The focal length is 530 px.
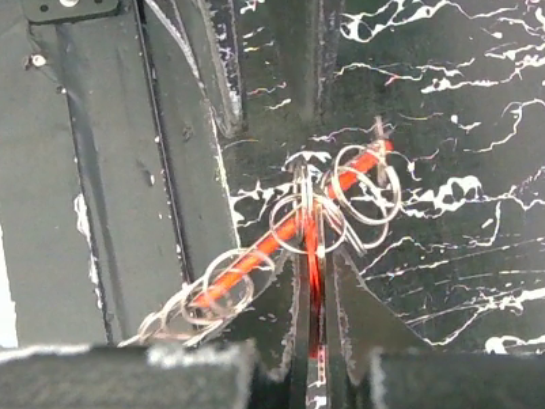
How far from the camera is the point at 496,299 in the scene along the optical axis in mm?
413

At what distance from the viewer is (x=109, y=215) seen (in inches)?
15.90

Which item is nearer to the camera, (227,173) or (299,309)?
(299,309)

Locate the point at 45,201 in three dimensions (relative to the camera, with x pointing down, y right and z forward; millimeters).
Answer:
(-2, -163, 401)

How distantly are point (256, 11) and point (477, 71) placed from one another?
0.20 m

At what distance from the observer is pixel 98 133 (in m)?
0.41

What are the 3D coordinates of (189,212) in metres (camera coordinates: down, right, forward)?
(0.006, -0.063, 0.418)

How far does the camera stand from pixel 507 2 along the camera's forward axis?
17.74 inches

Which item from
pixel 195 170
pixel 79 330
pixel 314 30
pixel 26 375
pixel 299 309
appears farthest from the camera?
pixel 195 170

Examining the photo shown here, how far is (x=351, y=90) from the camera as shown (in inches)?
16.94

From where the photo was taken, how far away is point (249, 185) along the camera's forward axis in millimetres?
415

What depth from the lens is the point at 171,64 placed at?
0.43 metres

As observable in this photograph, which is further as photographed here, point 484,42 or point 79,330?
point 484,42

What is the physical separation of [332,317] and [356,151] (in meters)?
0.34

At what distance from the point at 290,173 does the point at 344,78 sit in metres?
0.09

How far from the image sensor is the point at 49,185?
403 mm

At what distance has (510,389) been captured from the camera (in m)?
0.03

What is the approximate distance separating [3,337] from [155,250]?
0.382 ft

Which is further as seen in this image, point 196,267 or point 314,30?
point 196,267

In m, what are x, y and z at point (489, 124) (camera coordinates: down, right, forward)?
(-0.068, 0.184, 0.433)

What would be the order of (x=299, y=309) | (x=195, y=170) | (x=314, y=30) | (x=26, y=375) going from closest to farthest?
(x=26, y=375), (x=299, y=309), (x=314, y=30), (x=195, y=170)

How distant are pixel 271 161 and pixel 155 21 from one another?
0.15m

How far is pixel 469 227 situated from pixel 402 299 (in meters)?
0.08
